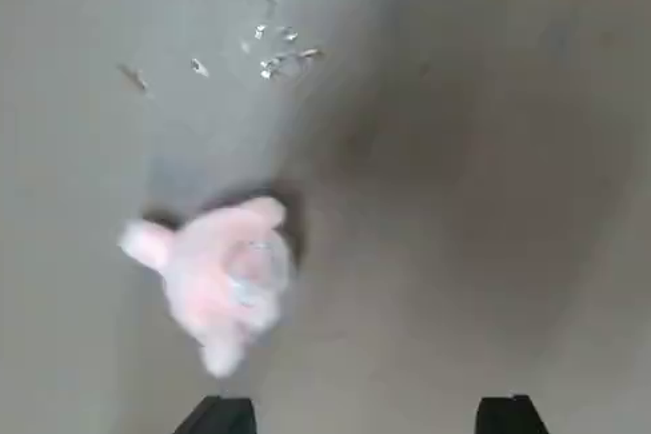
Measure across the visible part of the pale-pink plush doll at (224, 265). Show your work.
True size ~ 7.2 cm
Edge pixels: (170, 305), (275, 230)
Size in the image = sqrt((275 - 170)**2 + (305 - 230)**2) = 129 px
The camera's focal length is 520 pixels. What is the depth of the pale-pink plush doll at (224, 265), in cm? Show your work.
Distance = focal length * true size / size in the image = 520 * 7.2 / 129 = 29.0 cm
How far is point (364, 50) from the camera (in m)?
0.318
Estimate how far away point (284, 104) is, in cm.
32.0
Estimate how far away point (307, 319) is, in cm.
37.3
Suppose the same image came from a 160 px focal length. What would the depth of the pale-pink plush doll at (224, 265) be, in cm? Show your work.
Distance = focal length * true size / size in the image = 160 * 7.2 / 129 = 8.9 cm
